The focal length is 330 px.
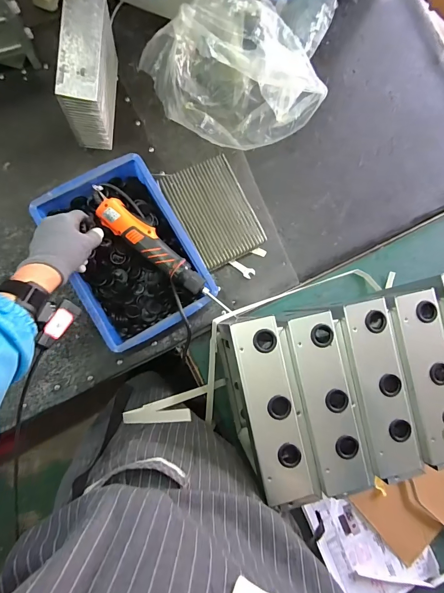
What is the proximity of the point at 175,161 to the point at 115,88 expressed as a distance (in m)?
0.180

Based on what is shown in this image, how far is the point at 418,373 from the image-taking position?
17.25 inches

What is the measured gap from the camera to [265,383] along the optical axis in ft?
1.344

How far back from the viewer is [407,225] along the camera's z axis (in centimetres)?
72.7

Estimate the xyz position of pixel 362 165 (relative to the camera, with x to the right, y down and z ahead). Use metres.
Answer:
(0.313, -0.291, 0.722)

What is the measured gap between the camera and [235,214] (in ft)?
2.054

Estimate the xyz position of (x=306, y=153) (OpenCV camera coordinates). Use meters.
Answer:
(0.184, -0.309, 0.703)

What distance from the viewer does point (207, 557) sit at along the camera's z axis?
23.7 centimetres

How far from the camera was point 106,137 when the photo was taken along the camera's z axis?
1.961 feet

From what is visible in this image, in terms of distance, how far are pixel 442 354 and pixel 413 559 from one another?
520 mm

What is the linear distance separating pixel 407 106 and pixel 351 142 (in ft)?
0.518

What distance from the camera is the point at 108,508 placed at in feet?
0.865

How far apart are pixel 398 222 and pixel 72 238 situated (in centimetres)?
66.4

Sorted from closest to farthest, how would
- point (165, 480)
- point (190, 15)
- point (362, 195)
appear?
point (165, 480), point (190, 15), point (362, 195)

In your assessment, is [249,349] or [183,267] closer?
[249,349]

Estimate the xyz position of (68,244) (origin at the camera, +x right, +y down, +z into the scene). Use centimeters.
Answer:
(-22.1, -7.5, 46.7)

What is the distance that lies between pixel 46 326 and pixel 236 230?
367 mm

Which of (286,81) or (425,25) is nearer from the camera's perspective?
(286,81)

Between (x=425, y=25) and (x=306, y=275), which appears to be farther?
(x=425, y=25)

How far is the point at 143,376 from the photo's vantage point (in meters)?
0.722

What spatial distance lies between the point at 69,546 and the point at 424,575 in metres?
0.790

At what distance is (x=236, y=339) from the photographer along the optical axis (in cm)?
40.5

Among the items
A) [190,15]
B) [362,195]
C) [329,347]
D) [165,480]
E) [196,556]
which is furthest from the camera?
[362,195]
